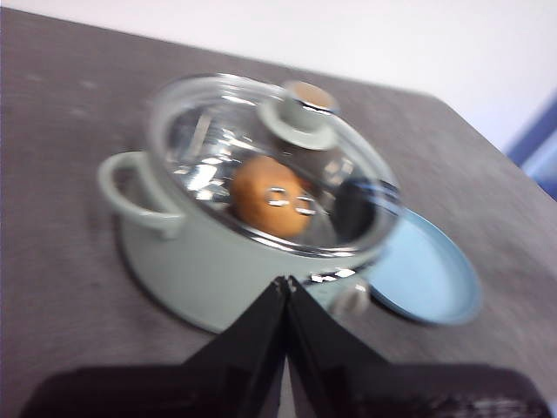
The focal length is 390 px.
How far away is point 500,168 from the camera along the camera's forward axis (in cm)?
93.9

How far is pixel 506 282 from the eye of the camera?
59.5cm

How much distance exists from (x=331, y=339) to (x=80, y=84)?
59.3 centimetres

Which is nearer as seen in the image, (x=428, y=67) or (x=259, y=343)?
(x=259, y=343)

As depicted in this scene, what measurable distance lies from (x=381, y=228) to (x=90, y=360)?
258mm

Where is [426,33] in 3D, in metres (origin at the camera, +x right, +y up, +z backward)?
(0.360, 0.450, -1.015)

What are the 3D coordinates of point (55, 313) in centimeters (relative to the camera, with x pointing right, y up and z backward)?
(-18.5, -8.3, -32.0)

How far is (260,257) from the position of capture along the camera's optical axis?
27.0 cm

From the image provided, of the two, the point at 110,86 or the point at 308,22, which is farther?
the point at 308,22

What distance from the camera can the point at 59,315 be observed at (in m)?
0.320

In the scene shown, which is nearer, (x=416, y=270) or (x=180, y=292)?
(x=180, y=292)

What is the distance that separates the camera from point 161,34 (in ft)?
2.535

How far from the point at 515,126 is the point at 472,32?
0.502 metres

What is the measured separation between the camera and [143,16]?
29.08 inches

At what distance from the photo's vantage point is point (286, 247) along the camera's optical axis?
269mm

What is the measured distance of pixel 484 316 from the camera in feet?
1.692

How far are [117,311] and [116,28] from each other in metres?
0.602
